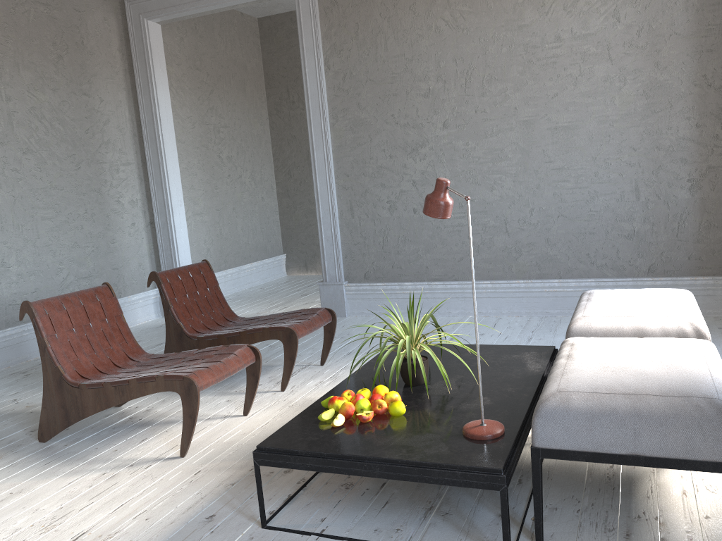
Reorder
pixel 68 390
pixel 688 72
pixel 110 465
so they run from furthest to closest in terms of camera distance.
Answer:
pixel 688 72 → pixel 68 390 → pixel 110 465

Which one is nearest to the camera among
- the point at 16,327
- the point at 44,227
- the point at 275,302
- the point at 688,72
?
the point at 688,72

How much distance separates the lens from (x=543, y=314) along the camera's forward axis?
4.79m

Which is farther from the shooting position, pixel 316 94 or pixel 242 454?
pixel 316 94

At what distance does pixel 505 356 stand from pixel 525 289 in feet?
6.63

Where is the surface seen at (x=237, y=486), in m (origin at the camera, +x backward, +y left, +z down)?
(-2.45, 0.59, 0.85)

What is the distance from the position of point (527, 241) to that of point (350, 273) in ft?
5.02

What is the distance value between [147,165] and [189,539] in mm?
4569

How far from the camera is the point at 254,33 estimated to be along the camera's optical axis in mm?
7812

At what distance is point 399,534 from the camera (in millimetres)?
2021

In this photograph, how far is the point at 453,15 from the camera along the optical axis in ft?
15.4

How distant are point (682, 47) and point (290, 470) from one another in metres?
3.70

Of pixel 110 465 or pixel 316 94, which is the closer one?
pixel 110 465

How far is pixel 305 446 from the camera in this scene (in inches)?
80.7

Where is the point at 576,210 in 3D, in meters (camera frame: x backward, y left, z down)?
(-4.61, -1.39, -0.44)

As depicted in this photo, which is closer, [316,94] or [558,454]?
[558,454]

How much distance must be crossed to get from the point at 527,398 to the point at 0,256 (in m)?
4.14

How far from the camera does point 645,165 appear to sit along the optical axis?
14.4 ft

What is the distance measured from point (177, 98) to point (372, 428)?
534 cm

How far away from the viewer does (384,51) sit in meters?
4.94

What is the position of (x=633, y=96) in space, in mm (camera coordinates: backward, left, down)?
(-4346, -1709, -1210)

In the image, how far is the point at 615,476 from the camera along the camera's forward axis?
2272mm

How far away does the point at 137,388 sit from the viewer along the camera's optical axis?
279 centimetres
